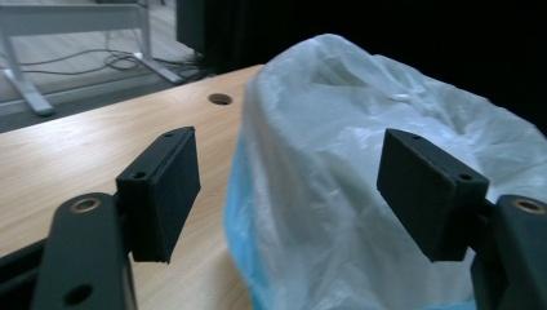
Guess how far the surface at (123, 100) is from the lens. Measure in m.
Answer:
About 1.62 meters.
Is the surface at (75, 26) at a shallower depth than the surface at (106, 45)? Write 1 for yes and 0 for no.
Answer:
1
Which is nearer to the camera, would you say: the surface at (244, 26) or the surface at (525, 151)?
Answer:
The surface at (525, 151).
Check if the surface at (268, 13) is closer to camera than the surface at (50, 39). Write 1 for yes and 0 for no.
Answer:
1
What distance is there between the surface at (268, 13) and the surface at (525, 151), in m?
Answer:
About 1.61 meters.
